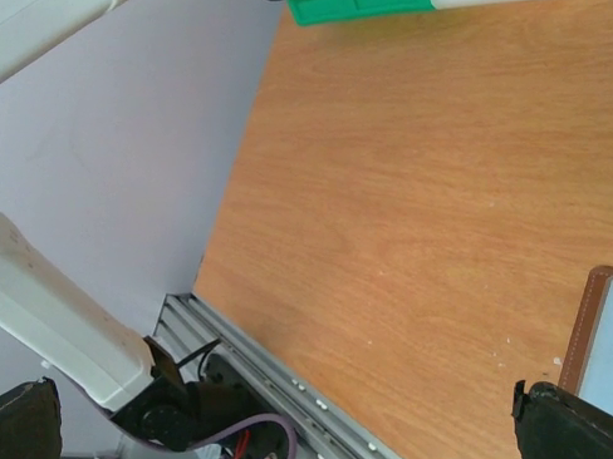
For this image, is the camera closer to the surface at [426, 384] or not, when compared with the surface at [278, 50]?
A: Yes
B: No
A

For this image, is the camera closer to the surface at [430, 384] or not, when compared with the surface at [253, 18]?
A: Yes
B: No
A

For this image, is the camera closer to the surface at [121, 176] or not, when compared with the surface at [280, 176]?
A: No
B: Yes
A

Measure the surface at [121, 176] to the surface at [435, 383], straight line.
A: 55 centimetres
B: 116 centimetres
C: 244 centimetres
A

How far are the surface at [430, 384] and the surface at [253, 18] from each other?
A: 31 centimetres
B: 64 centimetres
B

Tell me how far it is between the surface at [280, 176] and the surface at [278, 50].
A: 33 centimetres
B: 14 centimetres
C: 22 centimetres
C

